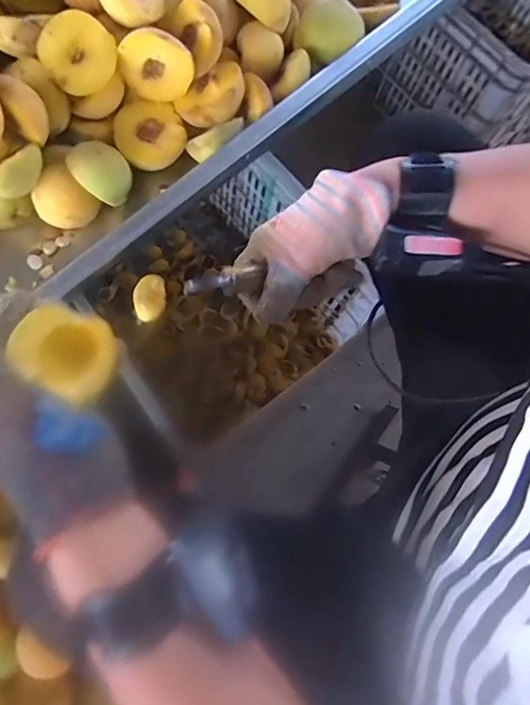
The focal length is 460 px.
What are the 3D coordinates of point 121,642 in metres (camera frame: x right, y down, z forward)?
(-0.074, 0.147, 0.230)

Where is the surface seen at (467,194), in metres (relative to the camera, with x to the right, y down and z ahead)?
(0.144, -0.115, 0.344)

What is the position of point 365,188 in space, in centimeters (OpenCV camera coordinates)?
(7.0, -12.0, 33.5)

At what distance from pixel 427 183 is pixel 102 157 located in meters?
0.294

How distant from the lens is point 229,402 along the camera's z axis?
2.501ft

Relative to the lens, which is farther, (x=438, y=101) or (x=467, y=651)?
(x=438, y=101)

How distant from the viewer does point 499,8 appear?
95.6cm

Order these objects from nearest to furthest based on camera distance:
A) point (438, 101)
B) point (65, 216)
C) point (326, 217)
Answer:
1. point (326, 217)
2. point (65, 216)
3. point (438, 101)

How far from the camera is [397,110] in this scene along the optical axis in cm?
95.2

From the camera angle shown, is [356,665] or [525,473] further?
[356,665]

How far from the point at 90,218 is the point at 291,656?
42.1cm

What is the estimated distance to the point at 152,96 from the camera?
44.6cm

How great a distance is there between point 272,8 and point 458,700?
0.583m

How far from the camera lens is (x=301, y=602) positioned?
14.79 inches

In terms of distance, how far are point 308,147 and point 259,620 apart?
103.9 cm

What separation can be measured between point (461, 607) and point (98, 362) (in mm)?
243

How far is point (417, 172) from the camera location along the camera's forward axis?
345 millimetres

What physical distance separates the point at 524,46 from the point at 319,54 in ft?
2.203

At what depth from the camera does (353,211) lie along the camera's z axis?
13.45 inches

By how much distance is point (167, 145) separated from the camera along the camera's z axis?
0.444 meters

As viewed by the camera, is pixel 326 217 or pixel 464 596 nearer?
pixel 464 596

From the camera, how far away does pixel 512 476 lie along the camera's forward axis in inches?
10.81

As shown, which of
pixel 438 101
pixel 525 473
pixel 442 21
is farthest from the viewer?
pixel 438 101
